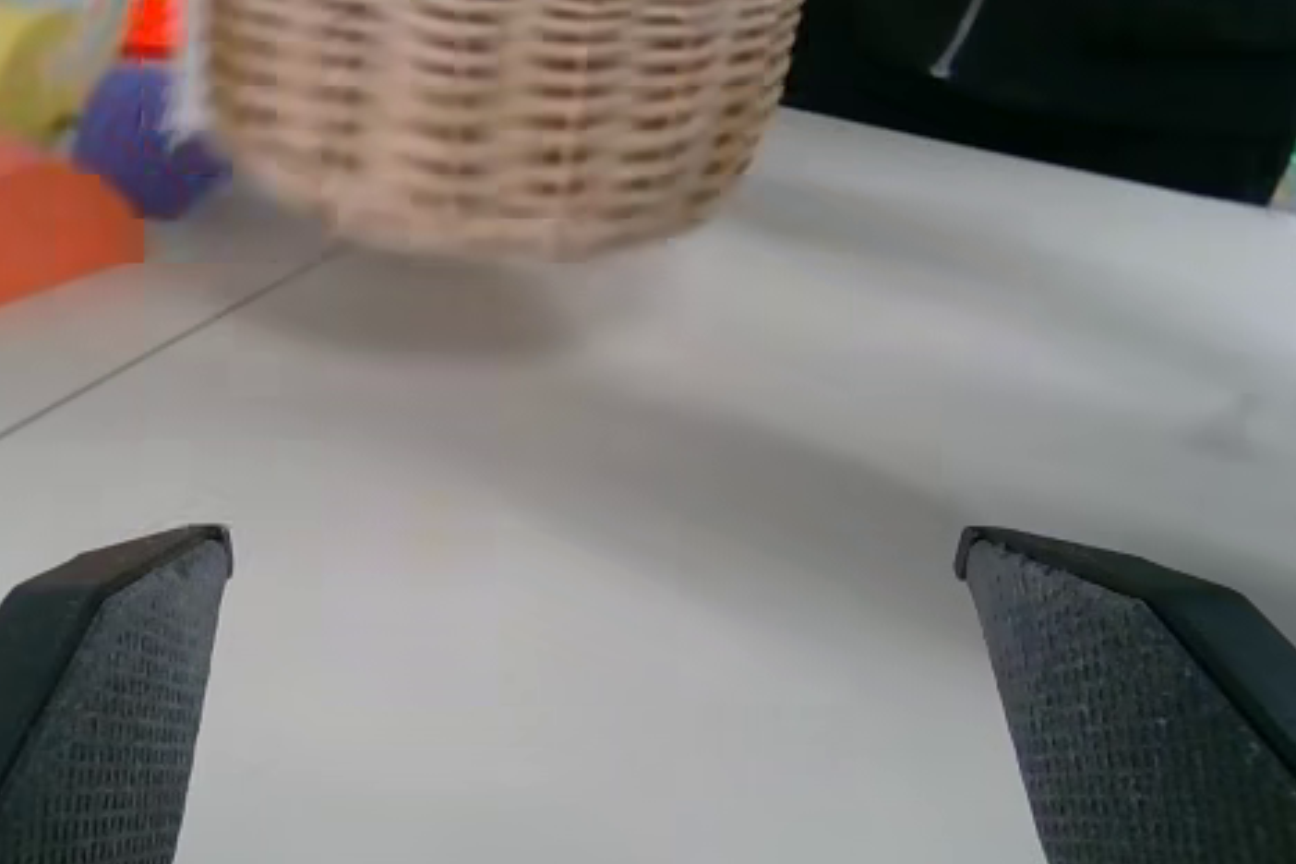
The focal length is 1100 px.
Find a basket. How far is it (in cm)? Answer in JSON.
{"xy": [499, 40], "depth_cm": 26.3}
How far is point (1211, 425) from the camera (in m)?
0.398
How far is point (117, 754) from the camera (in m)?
0.076
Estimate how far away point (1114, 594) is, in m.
0.079
